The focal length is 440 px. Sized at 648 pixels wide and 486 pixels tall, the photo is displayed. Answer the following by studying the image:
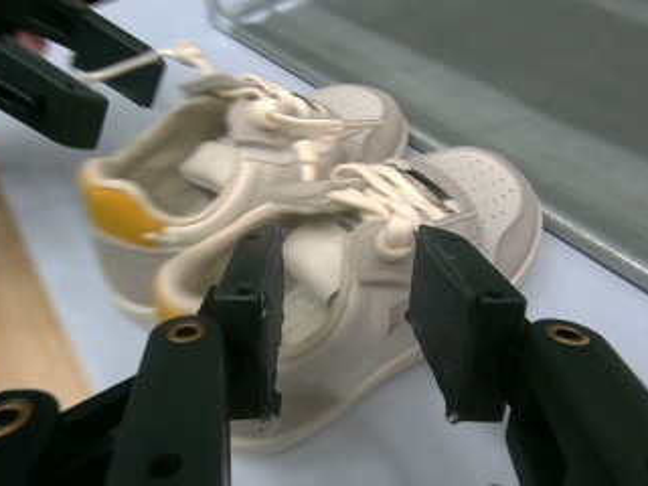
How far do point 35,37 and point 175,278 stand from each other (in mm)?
174

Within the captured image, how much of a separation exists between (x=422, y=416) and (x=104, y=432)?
4.68 inches

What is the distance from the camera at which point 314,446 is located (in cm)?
15.0

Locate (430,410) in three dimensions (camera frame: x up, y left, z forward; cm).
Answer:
(-5.9, -3.7, 15.6)

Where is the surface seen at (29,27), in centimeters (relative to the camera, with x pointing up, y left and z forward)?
(9.4, 12.8, 18.4)

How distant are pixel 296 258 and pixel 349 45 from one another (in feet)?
0.809

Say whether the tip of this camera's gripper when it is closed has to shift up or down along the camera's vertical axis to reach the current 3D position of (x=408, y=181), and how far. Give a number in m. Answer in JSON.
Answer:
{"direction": "up", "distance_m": 0.026}

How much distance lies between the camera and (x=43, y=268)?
0.207m

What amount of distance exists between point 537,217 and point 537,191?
4.2 centimetres

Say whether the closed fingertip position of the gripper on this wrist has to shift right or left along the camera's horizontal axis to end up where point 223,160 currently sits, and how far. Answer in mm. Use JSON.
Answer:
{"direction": "left", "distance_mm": 41}

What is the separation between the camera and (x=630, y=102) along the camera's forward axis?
254mm

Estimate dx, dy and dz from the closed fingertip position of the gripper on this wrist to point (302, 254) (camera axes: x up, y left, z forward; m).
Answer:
(0.004, 0.010, 0.002)

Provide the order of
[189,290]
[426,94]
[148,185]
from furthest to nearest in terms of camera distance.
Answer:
1. [426,94]
2. [148,185]
3. [189,290]

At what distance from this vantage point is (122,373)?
171mm

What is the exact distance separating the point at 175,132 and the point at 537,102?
0.681 ft

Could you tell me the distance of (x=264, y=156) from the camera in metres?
0.138

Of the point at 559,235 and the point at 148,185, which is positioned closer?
the point at 148,185

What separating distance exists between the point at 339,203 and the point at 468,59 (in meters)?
0.226

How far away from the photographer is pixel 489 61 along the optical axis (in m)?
0.290

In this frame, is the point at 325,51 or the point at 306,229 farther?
the point at 325,51

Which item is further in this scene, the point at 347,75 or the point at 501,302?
the point at 347,75

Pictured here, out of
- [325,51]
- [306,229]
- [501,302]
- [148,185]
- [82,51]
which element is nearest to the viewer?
[501,302]

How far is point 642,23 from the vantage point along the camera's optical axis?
307 mm

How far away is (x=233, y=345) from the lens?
7.1 centimetres

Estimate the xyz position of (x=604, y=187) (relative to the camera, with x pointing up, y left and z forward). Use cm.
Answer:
(2.7, -13.3, 21.4)

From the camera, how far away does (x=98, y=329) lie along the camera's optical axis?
185 millimetres

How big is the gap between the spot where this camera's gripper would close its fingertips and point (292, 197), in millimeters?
26
